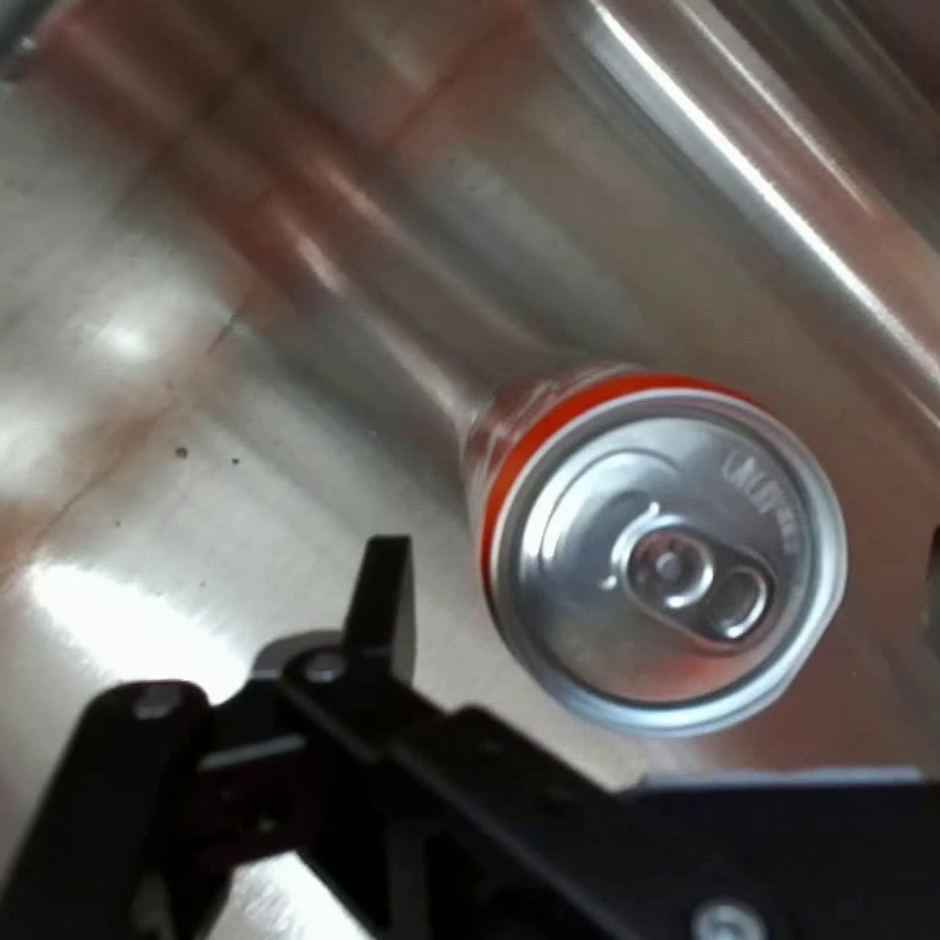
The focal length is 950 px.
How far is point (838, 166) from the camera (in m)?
0.22
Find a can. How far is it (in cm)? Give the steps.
Location: (653, 498)
Endpoints: (482, 578), (841, 515)
Apparent span = √((841 - 482)² + (578 - 515)²) = 364 px
Actual span ≈ 5.5 cm
Depth = focal length × actual span / apparent span = 950 × 5.5 / 364 = 14.4 cm
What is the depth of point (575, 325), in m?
0.23
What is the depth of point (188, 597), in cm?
23.9
